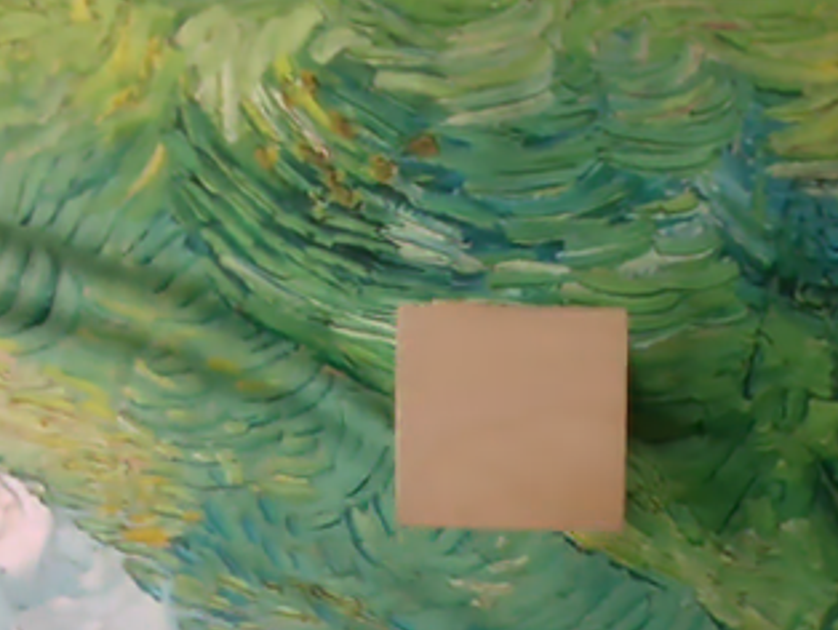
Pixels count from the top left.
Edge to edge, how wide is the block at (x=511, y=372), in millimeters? 60 millimeters, roughly.
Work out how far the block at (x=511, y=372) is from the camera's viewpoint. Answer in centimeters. I'd estimate 31.1 centimeters.
